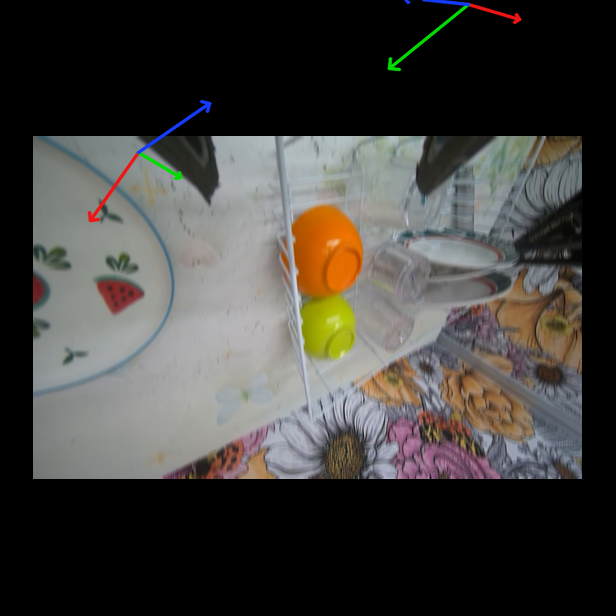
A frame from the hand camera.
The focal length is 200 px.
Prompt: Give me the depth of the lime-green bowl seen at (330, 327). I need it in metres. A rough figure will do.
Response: roughly 0.30 m

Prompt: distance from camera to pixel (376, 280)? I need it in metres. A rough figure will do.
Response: roughly 0.29 m

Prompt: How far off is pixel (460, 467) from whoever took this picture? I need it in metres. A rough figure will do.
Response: roughly 0.45 m

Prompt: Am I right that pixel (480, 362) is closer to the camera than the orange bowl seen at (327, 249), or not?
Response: no

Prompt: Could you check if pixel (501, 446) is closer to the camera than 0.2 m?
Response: no

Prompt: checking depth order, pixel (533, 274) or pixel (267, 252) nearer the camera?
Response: pixel (267, 252)

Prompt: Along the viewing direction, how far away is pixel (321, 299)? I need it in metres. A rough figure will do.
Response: roughly 0.31 m

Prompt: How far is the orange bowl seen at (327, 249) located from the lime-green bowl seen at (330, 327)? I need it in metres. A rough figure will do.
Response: roughly 0.11 m

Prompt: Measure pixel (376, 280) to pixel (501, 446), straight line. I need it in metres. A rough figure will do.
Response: roughly 0.59 m

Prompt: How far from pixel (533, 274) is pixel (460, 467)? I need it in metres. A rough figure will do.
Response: roughly 0.57 m

